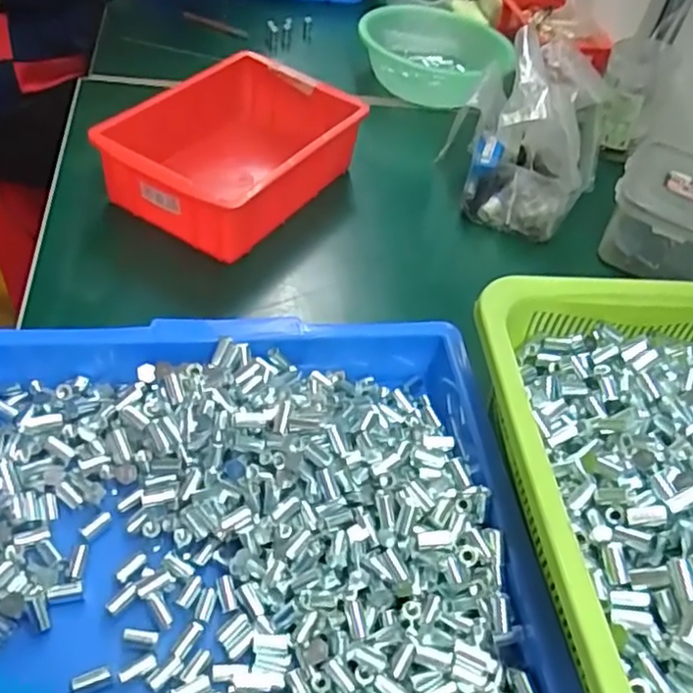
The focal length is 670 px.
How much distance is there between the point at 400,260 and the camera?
0.58 metres

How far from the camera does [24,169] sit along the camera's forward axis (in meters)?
0.93

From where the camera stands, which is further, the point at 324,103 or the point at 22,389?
the point at 324,103

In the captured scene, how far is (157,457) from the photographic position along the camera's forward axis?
35.6 cm

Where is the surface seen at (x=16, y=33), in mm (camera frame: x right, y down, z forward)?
(-400, -379, 817)

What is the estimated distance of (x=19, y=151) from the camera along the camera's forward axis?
912 mm

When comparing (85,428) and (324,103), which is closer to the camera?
(85,428)

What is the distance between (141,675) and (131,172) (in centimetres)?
33.2

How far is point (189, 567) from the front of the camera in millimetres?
339

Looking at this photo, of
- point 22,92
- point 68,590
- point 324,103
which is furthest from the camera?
point 22,92

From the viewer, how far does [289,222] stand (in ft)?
1.82

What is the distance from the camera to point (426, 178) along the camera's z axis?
658mm

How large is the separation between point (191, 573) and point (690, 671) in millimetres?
230

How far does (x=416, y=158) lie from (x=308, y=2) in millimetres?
326

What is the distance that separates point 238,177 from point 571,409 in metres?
0.35

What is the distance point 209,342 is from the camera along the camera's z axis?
15.50 inches

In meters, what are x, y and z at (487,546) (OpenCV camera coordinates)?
(0.071, 0.100, 0.333)

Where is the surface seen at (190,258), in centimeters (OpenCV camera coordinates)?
(-11.6, -6.6, 50.1)

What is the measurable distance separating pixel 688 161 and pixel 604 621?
44.8 cm

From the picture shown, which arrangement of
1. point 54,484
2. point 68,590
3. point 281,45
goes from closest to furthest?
point 68,590
point 54,484
point 281,45

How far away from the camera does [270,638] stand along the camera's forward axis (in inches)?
12.40

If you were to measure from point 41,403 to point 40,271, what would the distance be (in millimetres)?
157
